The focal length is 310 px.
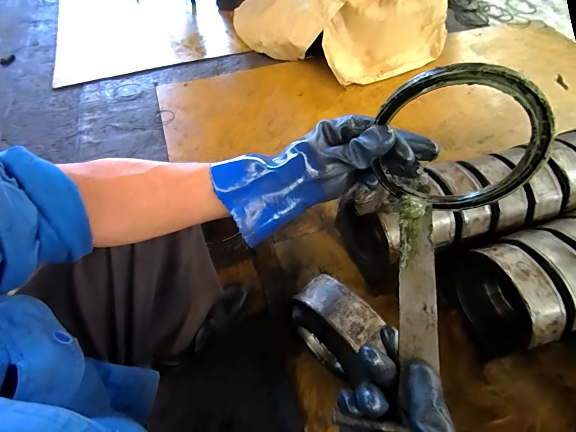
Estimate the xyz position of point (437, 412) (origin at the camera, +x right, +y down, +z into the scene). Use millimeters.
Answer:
(117, 153, 246)

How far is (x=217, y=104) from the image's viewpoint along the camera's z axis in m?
1.323

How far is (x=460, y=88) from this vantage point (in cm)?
141.4

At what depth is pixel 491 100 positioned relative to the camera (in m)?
1.374

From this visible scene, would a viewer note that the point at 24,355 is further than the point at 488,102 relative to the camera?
No

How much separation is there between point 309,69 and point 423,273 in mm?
1337

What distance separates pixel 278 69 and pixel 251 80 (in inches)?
6.05

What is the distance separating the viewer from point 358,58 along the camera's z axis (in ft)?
4.683

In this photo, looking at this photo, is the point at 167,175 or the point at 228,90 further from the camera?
the point at 228,90

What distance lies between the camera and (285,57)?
1.465 metres

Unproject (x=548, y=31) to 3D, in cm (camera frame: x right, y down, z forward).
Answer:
(148.2, -105.0, 179.1)

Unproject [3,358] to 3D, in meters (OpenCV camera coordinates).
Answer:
(-0.210, 0.105, 0.233)

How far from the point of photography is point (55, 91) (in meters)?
1.381

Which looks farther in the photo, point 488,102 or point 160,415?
point 488,102

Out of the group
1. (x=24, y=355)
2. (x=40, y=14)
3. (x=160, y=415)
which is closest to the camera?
(x=24, y=355)

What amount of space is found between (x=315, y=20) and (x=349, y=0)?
173 millimetres

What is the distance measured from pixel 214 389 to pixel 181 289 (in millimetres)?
391

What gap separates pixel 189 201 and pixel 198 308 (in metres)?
0.397

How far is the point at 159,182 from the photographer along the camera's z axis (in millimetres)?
343

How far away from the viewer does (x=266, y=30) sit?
1.428 m

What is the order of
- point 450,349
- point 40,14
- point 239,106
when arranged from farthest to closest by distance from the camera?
point 40,14 > point 239,106 > point 450,349

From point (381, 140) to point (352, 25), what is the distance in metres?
1.309

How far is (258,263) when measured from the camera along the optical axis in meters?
0.913
